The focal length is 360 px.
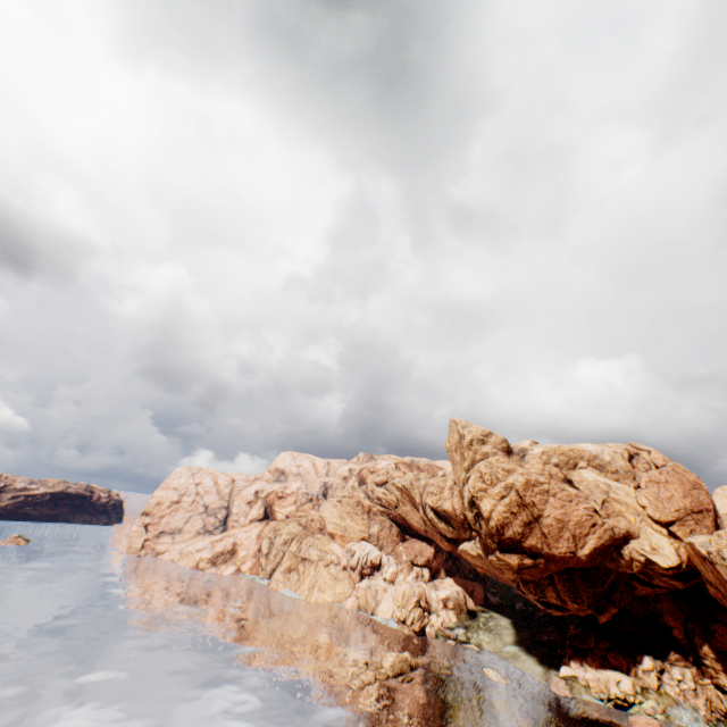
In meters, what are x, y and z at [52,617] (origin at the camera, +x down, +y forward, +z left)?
(40.90, 58.56, 50.05)

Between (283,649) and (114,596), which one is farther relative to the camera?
(114,596)

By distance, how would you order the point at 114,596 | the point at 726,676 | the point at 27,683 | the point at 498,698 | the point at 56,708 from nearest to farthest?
the point at 56,708
the point at 27,683
the point at 498,698
the point at 726,676
the point at 114,596

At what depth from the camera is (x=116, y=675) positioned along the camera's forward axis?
45219mm

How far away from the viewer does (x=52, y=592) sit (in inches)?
2726

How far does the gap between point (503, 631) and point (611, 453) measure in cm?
4418

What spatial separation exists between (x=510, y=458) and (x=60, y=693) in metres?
73.5

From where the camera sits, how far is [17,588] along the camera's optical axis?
68.3m

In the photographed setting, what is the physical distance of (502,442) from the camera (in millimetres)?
73938

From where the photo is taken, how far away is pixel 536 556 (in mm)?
59219

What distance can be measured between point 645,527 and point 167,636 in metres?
80.0

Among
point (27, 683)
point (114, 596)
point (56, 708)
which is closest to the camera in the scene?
point (56, 708)

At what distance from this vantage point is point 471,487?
65500mm

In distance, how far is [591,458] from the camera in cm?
7219

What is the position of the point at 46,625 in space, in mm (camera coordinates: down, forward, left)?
(40022, 55562, 48530)

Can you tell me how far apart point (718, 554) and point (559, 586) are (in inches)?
952

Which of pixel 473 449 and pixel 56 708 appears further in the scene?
pixel 473 449

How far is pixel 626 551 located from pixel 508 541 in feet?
58.8

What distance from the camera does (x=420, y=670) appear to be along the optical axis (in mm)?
59188

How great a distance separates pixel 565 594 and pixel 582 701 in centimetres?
1432

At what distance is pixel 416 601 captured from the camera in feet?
255

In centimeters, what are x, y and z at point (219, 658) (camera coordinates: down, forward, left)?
(4331, 5341, 2111)

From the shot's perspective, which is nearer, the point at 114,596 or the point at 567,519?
the point at 567,519
